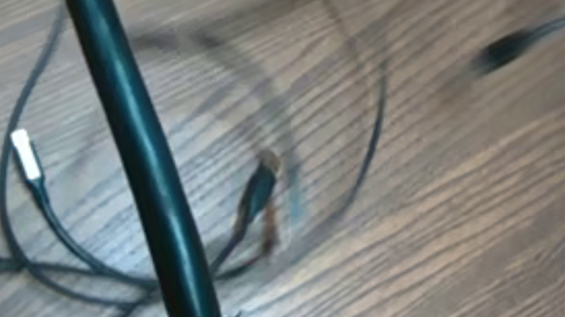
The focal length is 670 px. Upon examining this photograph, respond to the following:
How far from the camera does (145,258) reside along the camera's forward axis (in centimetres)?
37.4

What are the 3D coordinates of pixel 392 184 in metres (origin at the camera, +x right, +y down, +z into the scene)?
(0.068, 0.016, 0.432)

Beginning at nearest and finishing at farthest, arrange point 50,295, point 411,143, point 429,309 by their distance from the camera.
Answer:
point 50,295 < point 429,309 < point 411,143

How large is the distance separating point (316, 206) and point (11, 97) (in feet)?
0.632

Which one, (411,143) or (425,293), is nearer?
(425,293)

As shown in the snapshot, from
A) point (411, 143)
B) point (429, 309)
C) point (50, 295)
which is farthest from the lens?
point (411, 143)

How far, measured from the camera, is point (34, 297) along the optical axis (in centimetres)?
35.1

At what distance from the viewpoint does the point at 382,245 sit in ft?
1.367

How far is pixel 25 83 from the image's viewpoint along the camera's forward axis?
383 mm

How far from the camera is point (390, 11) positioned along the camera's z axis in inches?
18.57

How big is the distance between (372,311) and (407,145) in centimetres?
11.0

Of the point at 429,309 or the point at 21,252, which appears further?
the point at 429,309

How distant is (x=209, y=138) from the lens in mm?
405

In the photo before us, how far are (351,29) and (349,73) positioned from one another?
0.108ft

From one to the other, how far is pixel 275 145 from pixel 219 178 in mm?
42

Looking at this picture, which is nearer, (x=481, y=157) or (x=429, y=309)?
(x=429, y=309)

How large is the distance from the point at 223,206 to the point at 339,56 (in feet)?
0.432

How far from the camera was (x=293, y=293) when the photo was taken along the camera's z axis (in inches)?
15.46

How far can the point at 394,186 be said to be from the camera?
431 millimetres

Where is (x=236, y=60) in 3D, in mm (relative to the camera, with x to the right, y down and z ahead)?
(-30, -63, 426)

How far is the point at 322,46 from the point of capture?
0.447 m

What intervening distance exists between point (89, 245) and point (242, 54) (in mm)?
154

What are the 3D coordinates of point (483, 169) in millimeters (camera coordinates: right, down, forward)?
(131, 7, 454)
